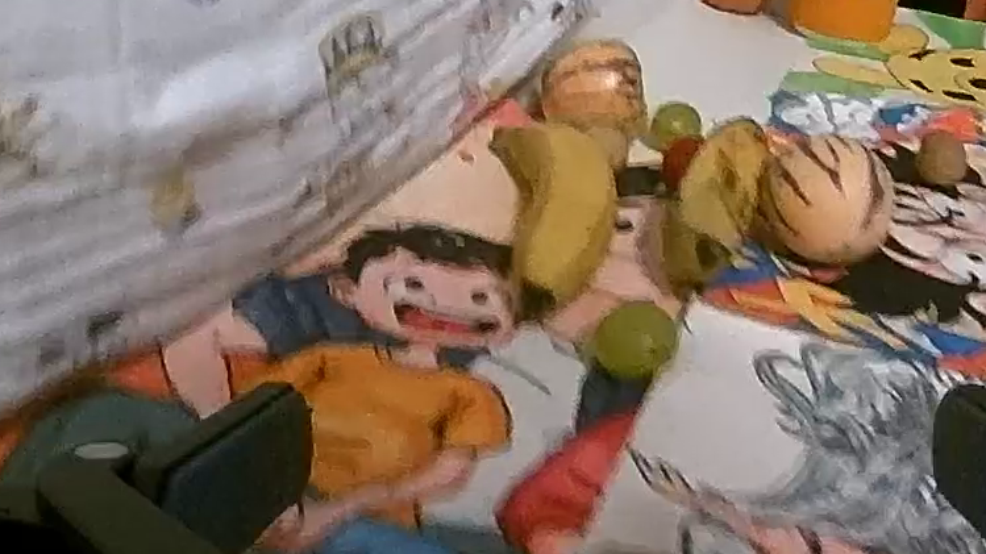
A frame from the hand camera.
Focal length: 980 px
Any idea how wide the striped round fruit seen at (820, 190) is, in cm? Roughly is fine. 5 centimetres
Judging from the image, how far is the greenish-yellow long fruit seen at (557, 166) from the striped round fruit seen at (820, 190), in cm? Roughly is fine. 10 centimetres
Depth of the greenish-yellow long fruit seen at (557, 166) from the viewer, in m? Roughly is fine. 0.37 metres
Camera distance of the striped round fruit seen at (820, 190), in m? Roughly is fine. 0.37 metres
